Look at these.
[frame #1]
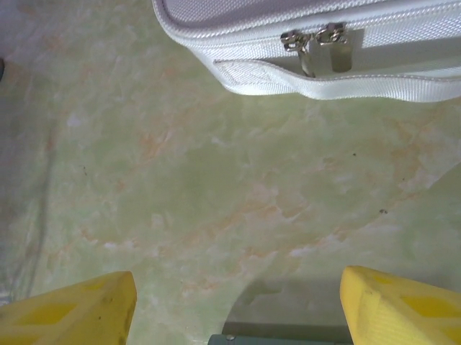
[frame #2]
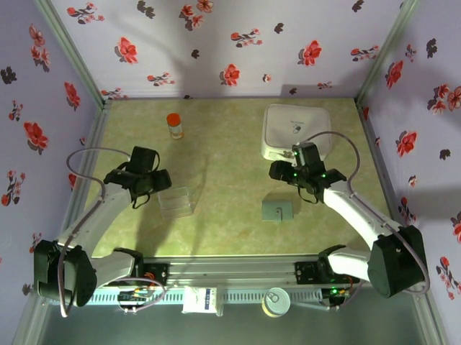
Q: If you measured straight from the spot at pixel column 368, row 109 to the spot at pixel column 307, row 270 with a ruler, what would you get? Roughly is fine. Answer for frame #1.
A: 120mm
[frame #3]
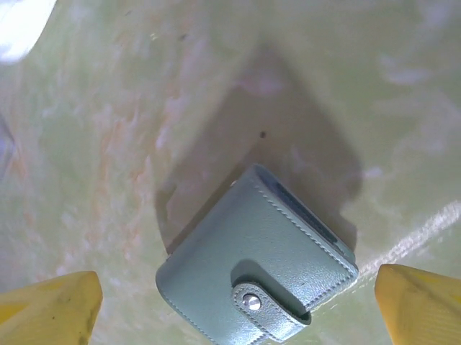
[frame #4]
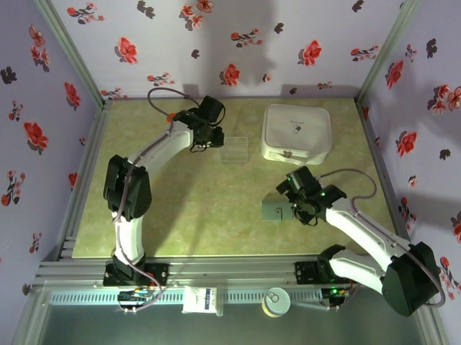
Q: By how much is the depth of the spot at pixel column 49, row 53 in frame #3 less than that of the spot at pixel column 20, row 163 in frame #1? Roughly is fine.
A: 136mm
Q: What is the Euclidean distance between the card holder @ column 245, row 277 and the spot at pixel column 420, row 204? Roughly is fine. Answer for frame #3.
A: 94mm
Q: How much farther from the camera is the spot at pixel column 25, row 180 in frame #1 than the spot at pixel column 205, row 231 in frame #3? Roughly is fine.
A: 170mm
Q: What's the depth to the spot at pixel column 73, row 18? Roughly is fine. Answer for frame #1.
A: 335mm
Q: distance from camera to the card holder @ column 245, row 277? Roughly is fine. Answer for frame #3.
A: 151mm
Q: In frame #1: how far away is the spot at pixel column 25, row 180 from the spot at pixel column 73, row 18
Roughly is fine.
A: 203mm
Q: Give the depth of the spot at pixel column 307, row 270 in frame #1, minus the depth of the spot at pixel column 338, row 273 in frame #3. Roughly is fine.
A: 58mm
